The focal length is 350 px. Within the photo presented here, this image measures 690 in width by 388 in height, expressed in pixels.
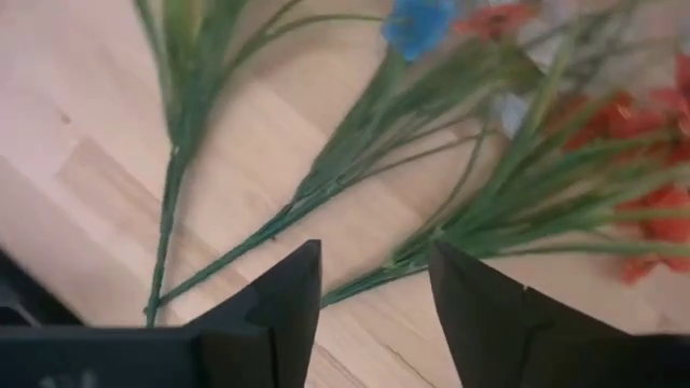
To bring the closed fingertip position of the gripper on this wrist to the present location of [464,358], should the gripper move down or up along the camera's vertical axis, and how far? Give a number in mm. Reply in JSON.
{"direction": "down", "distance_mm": 19}

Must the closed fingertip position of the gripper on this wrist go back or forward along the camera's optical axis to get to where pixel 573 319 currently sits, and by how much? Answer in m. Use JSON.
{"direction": "back", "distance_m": 0.054}

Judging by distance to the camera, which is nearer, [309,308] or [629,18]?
[309,308]

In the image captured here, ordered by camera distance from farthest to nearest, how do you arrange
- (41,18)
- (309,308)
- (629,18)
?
1. (41,18)
2. (629,18)
3. (309,308)

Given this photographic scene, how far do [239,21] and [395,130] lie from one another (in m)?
0.105

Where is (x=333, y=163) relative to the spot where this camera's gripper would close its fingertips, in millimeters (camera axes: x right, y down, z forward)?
(-17, -35, 84)

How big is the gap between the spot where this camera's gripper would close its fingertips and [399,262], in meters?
0.093

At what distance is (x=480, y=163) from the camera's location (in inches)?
7.51

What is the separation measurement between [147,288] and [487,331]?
211 mm

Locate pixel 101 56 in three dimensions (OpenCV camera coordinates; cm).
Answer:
(-14.2, -8.0, 20.3)

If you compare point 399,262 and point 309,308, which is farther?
point 399,262

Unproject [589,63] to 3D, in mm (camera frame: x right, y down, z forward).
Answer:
(126, -68, 181)

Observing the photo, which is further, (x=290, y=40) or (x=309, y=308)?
(x=290, y=40)

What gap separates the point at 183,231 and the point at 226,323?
169 millimetres

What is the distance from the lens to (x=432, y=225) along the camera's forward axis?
0.196 meters

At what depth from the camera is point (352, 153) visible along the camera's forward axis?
19.1 centimetres

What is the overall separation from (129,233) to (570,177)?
25.0 centimetres

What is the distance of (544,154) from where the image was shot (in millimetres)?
182

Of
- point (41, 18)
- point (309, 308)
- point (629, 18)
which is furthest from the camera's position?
point (41, 18)

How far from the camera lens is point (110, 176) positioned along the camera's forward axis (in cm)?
20.9

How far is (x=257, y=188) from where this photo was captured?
0.202 metres

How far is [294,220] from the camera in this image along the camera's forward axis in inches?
7.87

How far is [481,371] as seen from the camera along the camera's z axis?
71mm

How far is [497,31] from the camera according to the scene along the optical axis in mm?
178

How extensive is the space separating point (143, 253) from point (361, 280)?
0.434ft

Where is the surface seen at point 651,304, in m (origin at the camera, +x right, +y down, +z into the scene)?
(0.165, 0.060, 0.189)

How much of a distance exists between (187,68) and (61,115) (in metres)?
0.088
